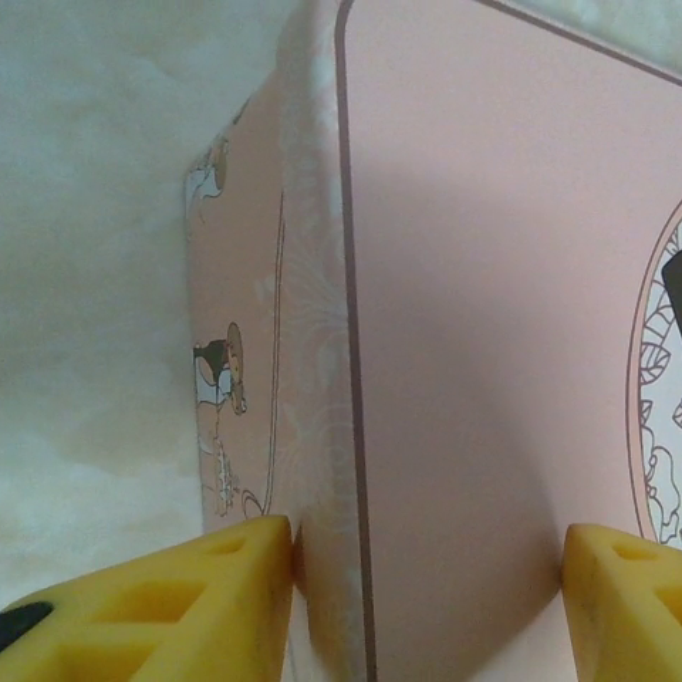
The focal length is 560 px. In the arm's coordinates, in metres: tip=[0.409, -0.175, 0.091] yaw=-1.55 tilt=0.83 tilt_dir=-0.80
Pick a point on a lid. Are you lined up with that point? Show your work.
Lid: pixel (522, 284)
Where the gripper would land if it went straight down: (431, 549)
Error right in the picture: about 0.007 m
Error up in the picture: about 0.044 m
Picture right, in the arm's axes = (cos(yaw), sin(yaw)) = (cos(-1.55), sin(-1.55)) = (0.021, -1.000)
Picture up, in the arm's axes = (-sin(yaw), cos(yaw)) = (1.000, 0.021)
Move = error right * picture right + error up * picture up = 0.007 * (0.021, -1.000) + 0.044 * (1.000, 0.021) = (0.044, -0.006) m
New position = tip + move = (0.409, -0.175) + (0.044, -0.006) = (0.453, -0.181) m
Distance to move = sqrt(0.044^2 + (-0.006)^2) = 0.044 m
Lined up (within 0.02 m)? 0.044 >= 0.02, so no
